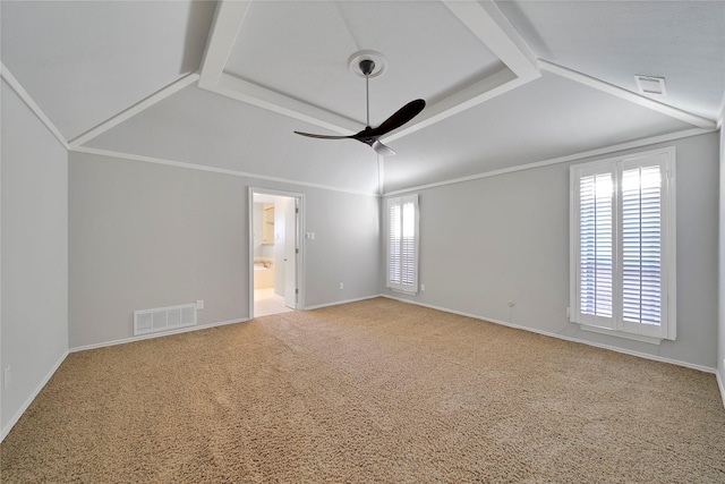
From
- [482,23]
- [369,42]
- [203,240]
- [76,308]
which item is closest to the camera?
[482,23]

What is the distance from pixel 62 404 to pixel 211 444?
1459 mm

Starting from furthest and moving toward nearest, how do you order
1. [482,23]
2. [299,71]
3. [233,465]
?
[299,71] > [482,23] > [233,465]

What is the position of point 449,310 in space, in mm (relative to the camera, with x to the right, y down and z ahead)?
(1578, 1238, 5230)

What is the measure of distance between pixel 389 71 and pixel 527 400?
3.15 metres

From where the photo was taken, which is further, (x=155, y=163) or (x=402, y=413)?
(x=155, y=163)

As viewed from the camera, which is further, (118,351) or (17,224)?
(118,351)

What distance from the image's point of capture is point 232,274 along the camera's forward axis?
4.46 m

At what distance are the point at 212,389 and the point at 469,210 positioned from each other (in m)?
4.36

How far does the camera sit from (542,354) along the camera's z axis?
333 centimetres

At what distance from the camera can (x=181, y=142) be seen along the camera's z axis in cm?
370

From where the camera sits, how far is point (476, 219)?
4820 mm

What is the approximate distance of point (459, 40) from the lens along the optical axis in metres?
2.34

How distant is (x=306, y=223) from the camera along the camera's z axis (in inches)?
208

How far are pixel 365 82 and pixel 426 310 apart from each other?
13.0 feet

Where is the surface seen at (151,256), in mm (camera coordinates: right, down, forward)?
(-2779, 194, 3777)

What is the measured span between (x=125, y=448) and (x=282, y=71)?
3.19 m

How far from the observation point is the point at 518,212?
14.1 feet

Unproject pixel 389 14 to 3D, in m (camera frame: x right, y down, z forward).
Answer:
(0.19, -1.62, 2.04)

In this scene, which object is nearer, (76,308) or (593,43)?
(593,43)

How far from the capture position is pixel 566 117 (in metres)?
3.15

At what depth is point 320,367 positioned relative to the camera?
296 cm

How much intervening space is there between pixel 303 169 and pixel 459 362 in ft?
12.2
